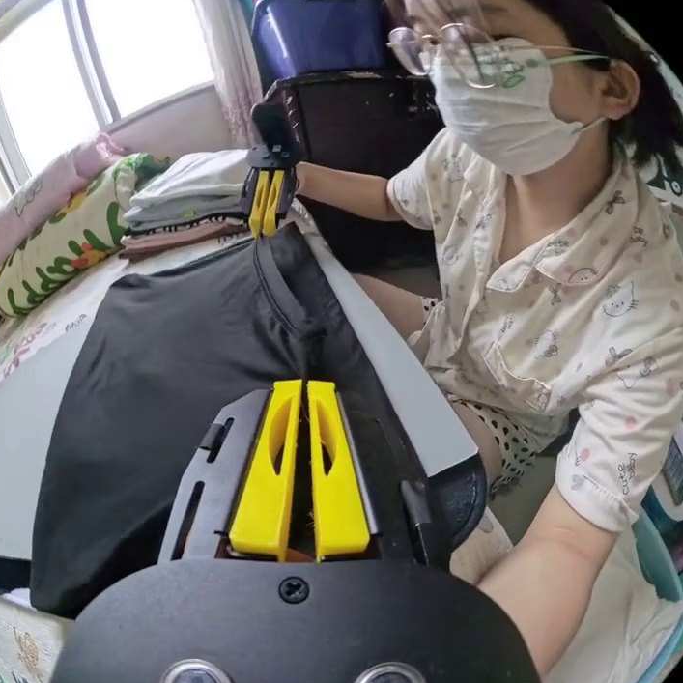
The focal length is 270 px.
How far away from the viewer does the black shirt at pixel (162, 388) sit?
0.578 m, roughly.
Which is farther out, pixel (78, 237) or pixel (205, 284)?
Looks like pixel (78, 237).
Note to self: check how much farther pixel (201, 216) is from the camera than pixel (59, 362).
My estimate is 0.493 m.
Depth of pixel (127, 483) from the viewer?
About 0.413 m.
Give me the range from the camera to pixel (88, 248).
Pixel (88, 248) sits about 1.436 m away.
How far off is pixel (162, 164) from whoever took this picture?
About 1.848 m from the camera.
